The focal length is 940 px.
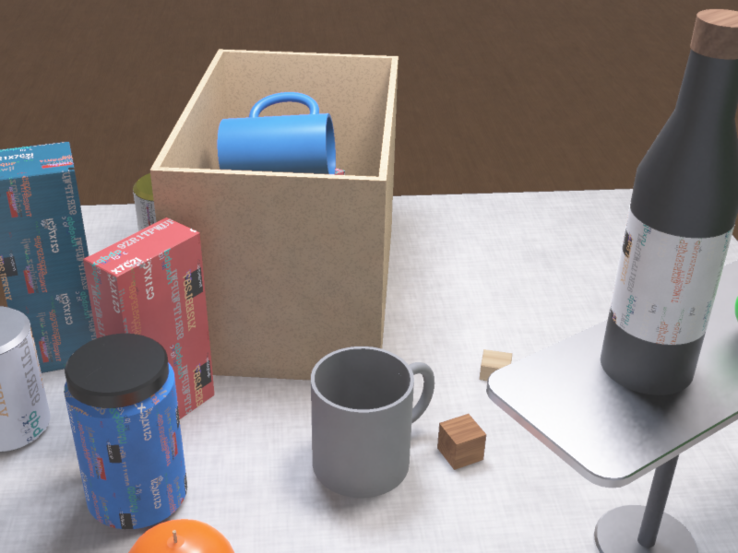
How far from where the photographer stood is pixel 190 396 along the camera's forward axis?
33.72 inches

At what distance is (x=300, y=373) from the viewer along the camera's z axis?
0.90 m

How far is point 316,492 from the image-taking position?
785 mm

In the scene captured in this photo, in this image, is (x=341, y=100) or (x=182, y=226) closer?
(x=182, y=226)

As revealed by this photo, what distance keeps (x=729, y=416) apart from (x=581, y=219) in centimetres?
63.1

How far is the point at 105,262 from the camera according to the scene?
2.445 feet

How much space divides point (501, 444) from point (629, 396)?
26.4 centimetres

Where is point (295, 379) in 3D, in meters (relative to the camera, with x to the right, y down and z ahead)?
(-0.071, 0.100, 0.908)

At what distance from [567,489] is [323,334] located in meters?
0.26

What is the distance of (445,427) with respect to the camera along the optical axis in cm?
81.1

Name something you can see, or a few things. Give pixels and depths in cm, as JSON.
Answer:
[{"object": "mug", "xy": [279, 139], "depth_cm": 90.7}, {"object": "block", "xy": [493, 362], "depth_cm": 90.6}, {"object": "box", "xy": [45, 250], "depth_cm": 84.1}, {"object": "jar", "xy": [126, 429], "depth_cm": 68.5}]

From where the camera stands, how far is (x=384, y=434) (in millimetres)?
747

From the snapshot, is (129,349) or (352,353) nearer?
(129,349)

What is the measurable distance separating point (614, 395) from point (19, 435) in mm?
511

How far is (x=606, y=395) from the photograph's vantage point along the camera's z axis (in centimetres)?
58.9

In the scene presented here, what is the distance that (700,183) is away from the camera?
1.682 feet

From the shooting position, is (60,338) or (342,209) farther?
(60,338)

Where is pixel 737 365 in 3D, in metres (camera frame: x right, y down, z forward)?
(0.243, 0.059, 0.617)
